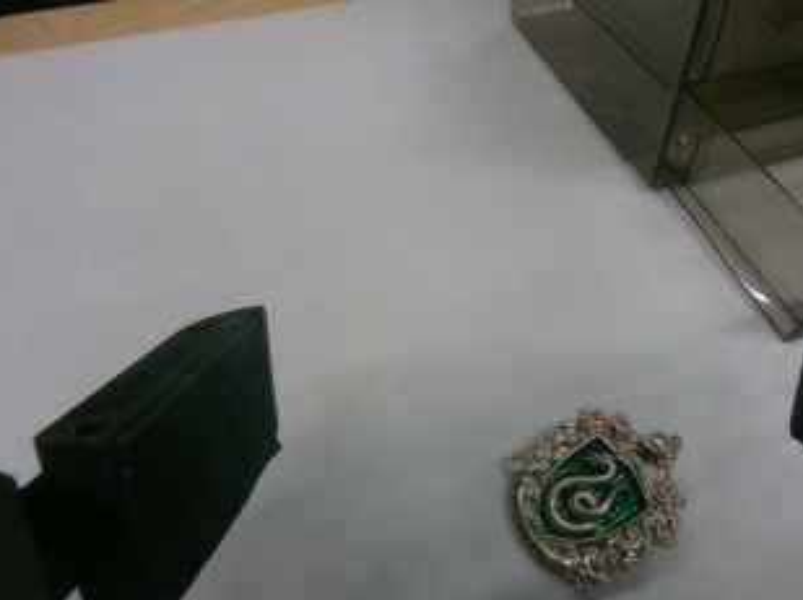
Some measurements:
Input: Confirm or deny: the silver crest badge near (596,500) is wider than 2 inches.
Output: no
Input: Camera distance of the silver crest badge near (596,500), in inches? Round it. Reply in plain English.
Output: The camera is 5 inches from the silver crest badge near (596,500).
